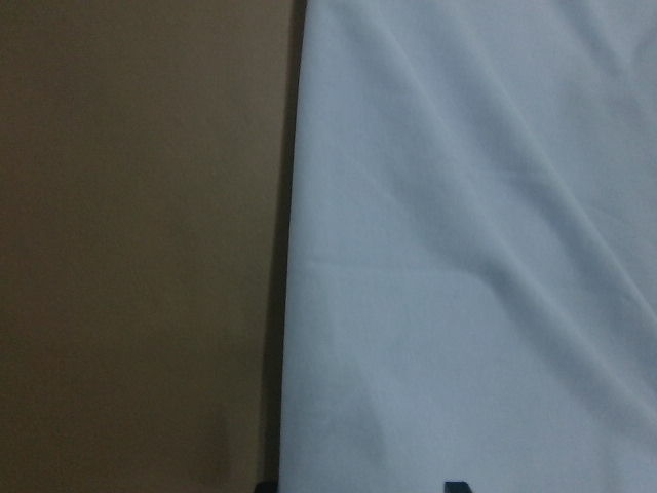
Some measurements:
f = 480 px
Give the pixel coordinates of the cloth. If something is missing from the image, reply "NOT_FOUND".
461,257

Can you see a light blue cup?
nope

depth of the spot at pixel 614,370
approximately 26 centimetres

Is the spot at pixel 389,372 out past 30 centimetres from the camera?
nope

